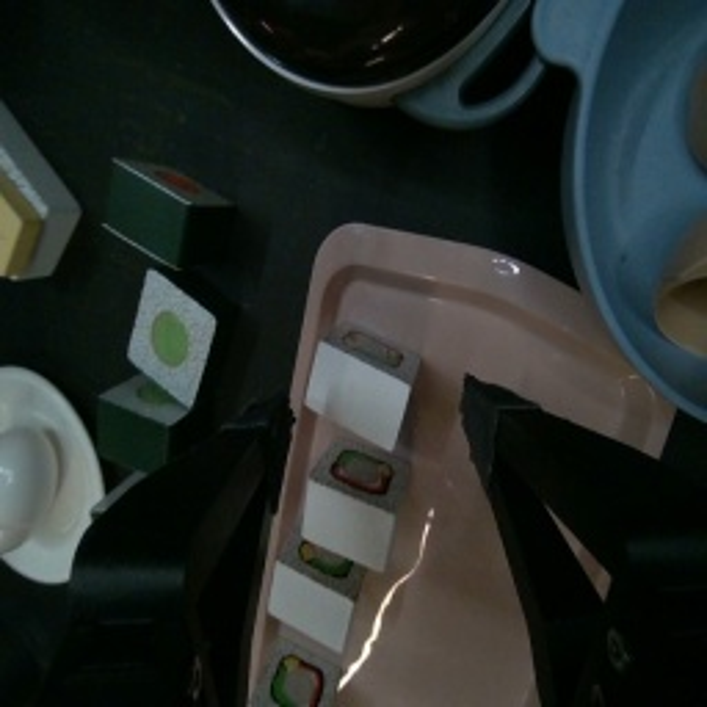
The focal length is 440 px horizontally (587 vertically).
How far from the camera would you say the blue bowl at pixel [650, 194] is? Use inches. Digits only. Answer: 6.4
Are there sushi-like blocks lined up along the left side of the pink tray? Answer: Yes, a row of sushi-like blocks runs along its left side.
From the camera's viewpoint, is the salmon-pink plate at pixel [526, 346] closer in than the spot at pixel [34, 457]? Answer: yes
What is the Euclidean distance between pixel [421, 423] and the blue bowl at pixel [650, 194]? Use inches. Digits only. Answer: 4.5
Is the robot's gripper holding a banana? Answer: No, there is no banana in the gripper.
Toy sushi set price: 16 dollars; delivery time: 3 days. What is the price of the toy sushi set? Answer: 16 dollars
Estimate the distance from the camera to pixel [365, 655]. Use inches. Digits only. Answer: 9.0
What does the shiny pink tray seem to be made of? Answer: Glossy plastic
